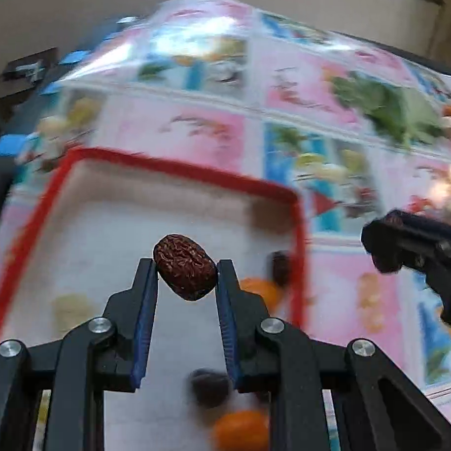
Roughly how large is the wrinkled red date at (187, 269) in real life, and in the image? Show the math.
Actual span: about 2.8 cm
Edges: (162, 238), (207, 293)
Apparent span = sqrt((207 - 162)^2 + (293 - 238)^2) = 71 px
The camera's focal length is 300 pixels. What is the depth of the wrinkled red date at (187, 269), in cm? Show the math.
Depth = focal length * actual span / apparent span = 300 * 2.8 / 71 = 11.8 cm
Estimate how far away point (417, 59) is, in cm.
47.7
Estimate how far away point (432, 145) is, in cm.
30.9
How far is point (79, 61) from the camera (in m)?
0.391
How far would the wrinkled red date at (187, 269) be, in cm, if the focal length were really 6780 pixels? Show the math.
Depth = focal length * actual span / apparent span = 6780 * 2.8 / 71 = 267.4 cm
